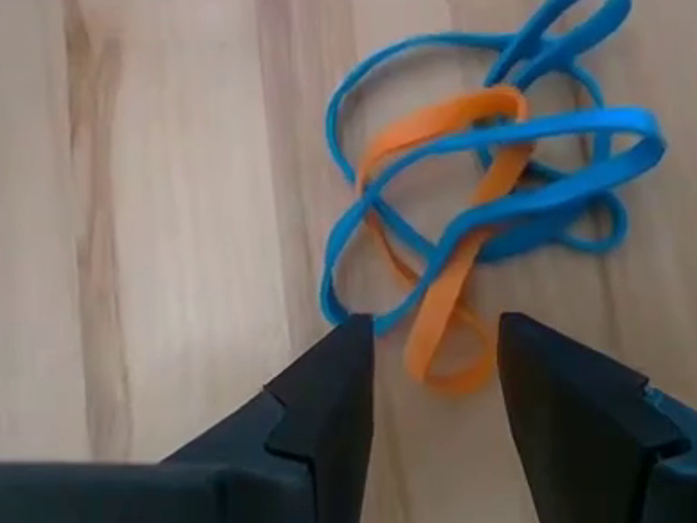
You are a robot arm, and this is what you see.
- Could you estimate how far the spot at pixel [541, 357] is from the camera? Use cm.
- Around 8.5cm
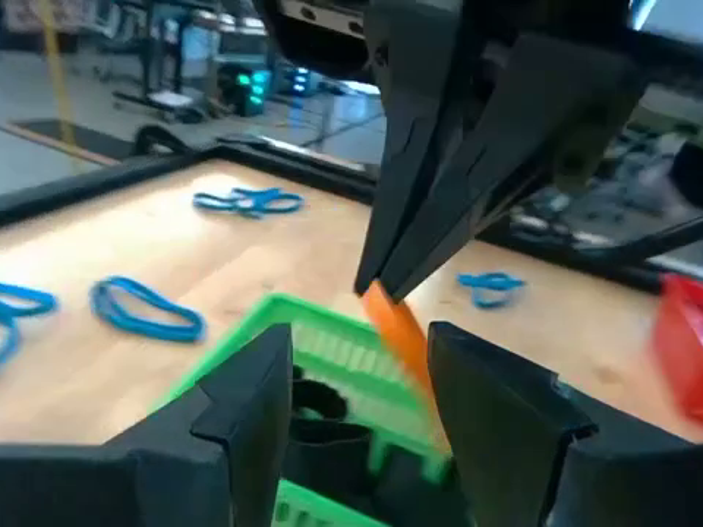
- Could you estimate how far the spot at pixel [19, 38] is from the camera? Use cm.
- Around 407.1cm
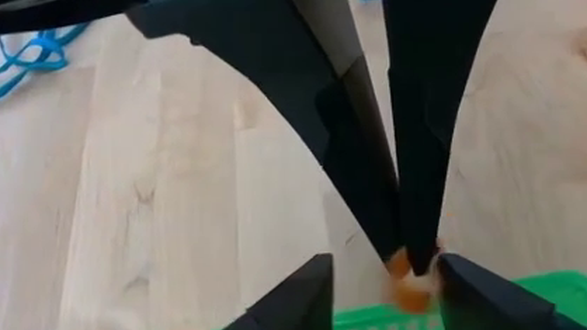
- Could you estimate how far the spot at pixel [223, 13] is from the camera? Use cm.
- Around 7.8cm
